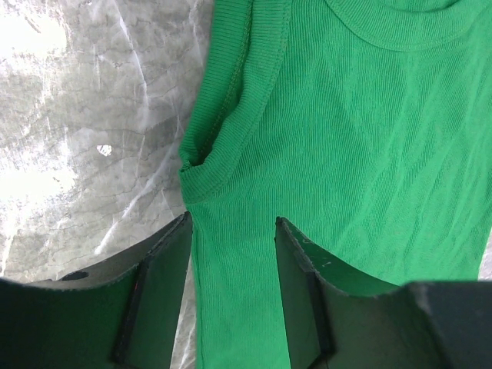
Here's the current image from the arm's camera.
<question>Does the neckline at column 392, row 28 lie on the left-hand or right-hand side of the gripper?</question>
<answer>Right.</answer>
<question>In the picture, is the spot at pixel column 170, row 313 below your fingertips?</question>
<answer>Yes.</answer>
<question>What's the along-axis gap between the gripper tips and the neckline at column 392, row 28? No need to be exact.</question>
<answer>13 cm.</answer>
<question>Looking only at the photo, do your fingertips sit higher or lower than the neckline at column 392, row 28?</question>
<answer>Lower.</answer>
